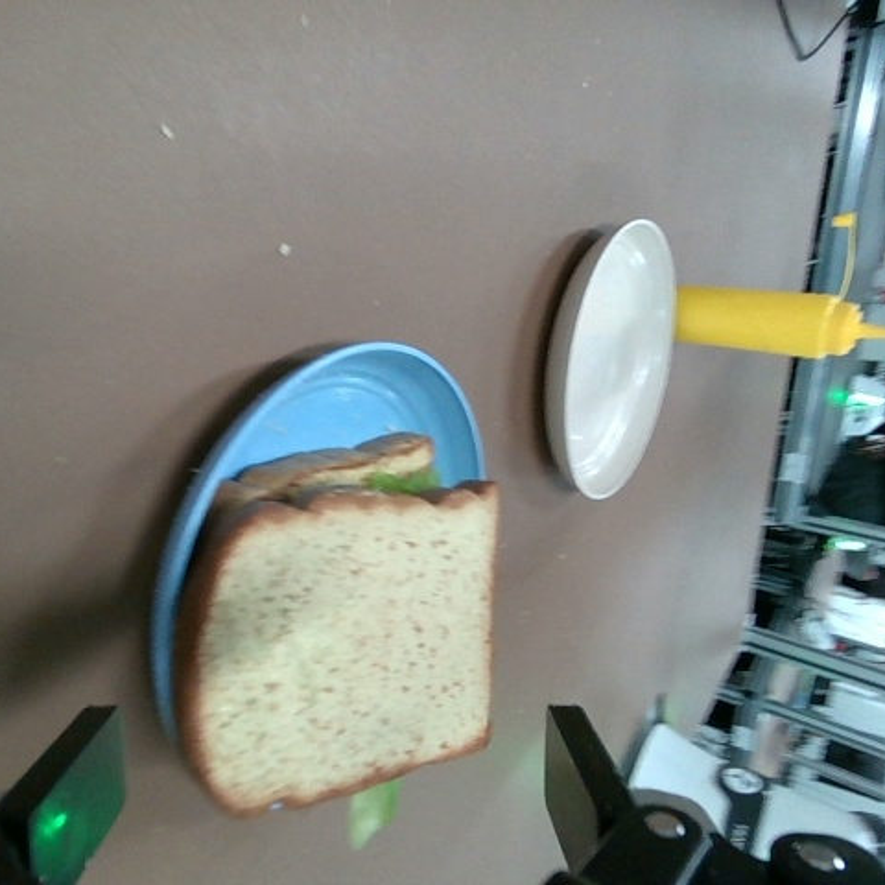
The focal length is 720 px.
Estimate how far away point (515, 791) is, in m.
0.59
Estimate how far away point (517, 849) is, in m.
0.62
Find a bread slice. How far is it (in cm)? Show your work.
Location: (332, 644)
Edges: (331, 489), (347, 793)
Size in the image = √((347 − 331)² + (793 − 489)²) = 304 px
True size ≈ 12.1 cm
Distance = focal length × true size / size in the image = 720 × 12.1 / 304 = 28.7 cm
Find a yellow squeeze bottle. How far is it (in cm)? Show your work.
Location: (791, 323)
Edges: (787, 354), (792, 291)
Size in the image = √((792 − 787)² + (354 − 291)²) = 63 px
True size ≈ 5.0 cm
Distance = focal length × true size / size in the image = 720 × 5.0 / 63 = 57.1 cm
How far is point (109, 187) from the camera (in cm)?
21.4
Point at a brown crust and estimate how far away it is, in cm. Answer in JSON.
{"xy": [231, 530], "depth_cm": 23.4}
